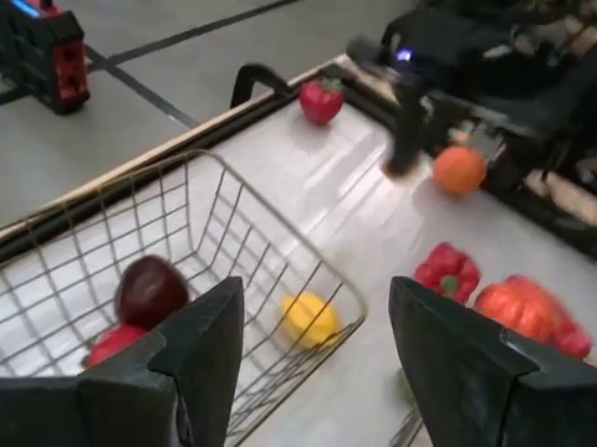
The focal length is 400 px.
> At a constant speed, which of the small red fruit at column 320, row 99 or the dark plum would the camera reach later if heading straight for it?
[a] the dark plum [b] the small red fruit
[b] the small red fruit
> Which direction, left or right, is a sideways-moving arm going if it passes over the dark plum before the small red fruit at column 320, row 99?
[a] left [b] right
[b] right
> After the wrist spins the camera half a turn around its viewing axis, where would the dark plum be relative to the small red fruit at column 320, row 99: left or right?
[a] left [b] right
[b] right
